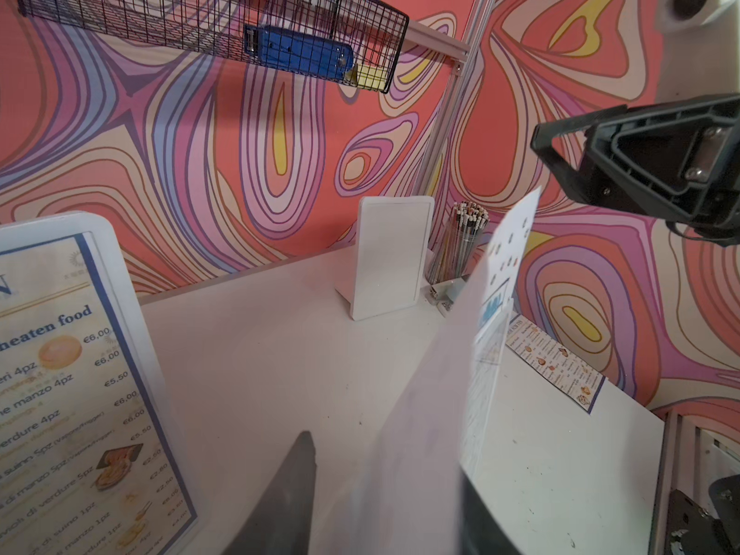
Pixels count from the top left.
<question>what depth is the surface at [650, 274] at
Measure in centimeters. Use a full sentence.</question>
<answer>The camera sees the surface at [650, 274] at a depth of 61.1 cm.</answer>
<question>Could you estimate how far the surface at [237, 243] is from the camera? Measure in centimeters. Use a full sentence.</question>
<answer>From where the picture was taken, the surface at [237, 243] is about 62.2 cm away.</answer>
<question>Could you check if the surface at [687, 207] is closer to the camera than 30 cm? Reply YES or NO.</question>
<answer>YES.</answer>
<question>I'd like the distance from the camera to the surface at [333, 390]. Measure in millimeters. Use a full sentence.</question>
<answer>The estimated depth of the surface at [333, 390] from the camera is 475 mm.</answer>
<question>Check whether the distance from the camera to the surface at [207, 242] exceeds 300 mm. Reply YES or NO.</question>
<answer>YES.</answer>
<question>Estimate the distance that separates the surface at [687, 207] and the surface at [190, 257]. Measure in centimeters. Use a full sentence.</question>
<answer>Between the surface at [687, 207] and the surface at [190, 257], the distance is 64.8 cm.</answer>
